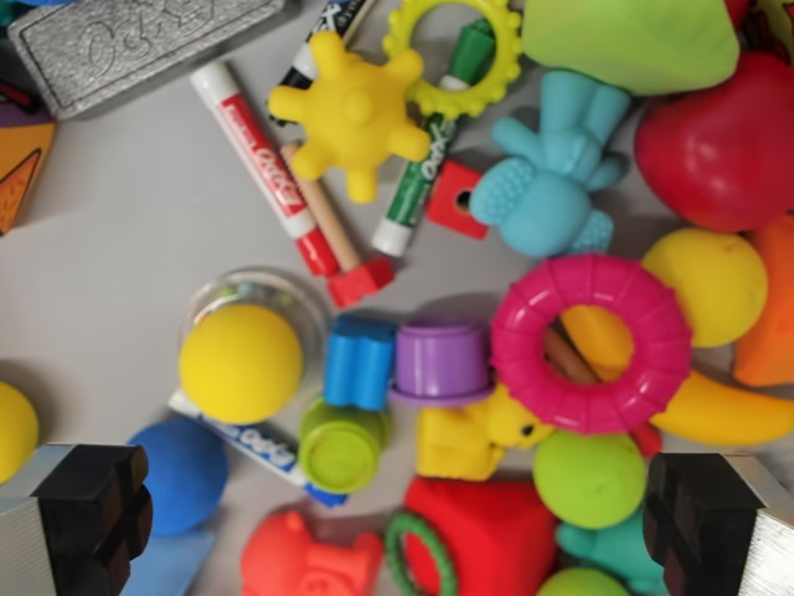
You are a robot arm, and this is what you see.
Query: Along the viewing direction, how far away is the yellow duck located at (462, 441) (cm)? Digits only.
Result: 34.9
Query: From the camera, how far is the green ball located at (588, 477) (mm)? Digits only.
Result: 338
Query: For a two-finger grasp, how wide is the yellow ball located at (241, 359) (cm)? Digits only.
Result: 6.0
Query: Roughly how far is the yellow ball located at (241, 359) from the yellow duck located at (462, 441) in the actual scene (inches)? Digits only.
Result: 5.1
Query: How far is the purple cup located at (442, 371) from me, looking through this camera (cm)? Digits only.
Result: 32.2
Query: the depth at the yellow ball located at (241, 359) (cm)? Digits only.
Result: 31.2
